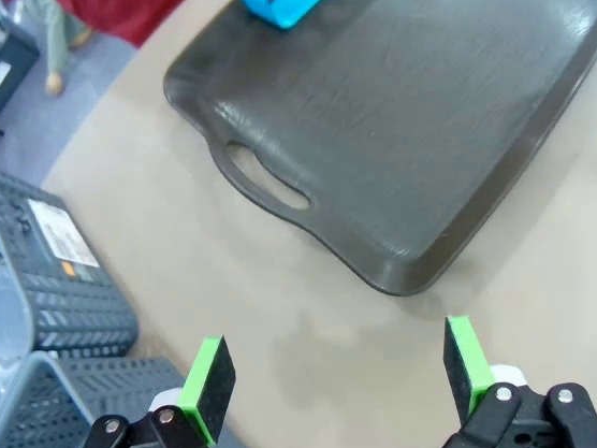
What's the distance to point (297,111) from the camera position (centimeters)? Roughly 30.7 centimeters from the viewpoint.
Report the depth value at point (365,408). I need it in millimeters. Somewhere near 258 millimeters.
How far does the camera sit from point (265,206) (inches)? It's roughly 10.4 inches from the lens.
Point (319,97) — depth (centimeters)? The camera is 30.3 centimeters from point (319,97).
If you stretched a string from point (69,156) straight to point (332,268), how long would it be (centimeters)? Estimated: 32.6 centimeters.
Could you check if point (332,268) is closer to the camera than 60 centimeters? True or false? true
